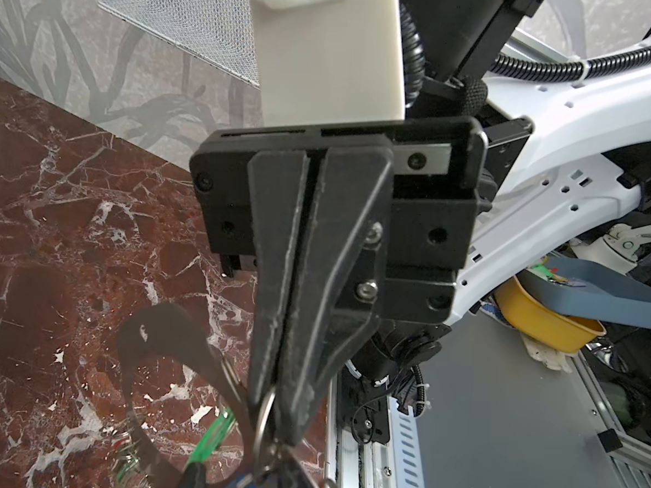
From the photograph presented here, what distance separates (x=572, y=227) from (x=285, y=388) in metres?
0.391

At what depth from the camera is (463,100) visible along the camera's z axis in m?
0.217

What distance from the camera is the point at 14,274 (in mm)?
354

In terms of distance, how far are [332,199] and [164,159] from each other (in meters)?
0.637

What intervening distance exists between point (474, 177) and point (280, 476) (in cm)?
10.9

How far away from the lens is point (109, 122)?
0.663 meters

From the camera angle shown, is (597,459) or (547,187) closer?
(547,187)

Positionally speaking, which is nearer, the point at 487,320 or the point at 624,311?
the point at 624,311

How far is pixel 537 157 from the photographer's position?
29.0cm

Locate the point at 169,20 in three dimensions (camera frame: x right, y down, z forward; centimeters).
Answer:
(-23.1, -30.7, 52.9)

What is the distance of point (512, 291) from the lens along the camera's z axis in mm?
785

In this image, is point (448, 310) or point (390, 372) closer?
point (448, 310)

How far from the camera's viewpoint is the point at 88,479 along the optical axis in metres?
0.276

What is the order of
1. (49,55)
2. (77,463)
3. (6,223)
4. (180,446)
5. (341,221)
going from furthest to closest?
(49,55) > (6,223) > (180,446) > (77,463) > (341,221)

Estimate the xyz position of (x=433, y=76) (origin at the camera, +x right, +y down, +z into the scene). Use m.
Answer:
(0.047, -0.072, 0.195)

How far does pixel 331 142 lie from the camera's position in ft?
0.427

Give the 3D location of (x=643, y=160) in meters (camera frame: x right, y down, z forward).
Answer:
(0.252, -0.062, 0.377)

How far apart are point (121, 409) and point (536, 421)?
2.096ft

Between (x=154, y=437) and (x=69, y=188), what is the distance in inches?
14.19

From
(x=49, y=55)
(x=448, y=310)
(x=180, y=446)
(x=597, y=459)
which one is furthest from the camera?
(x=597, y=459)

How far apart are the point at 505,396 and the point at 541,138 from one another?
50.8 centimetres

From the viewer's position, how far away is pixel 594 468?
2.162ft

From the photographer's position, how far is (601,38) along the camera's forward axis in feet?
2.044
